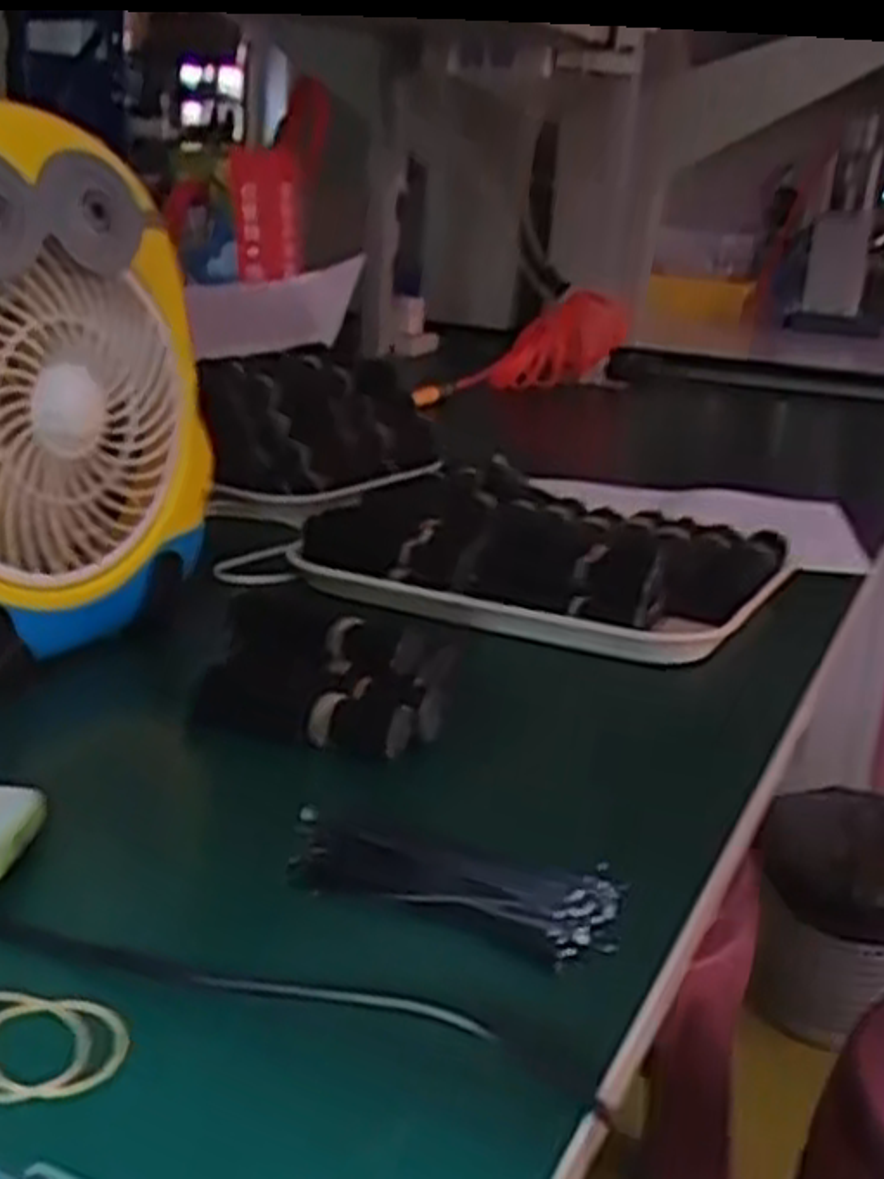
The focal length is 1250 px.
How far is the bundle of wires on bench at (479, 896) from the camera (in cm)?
48.1
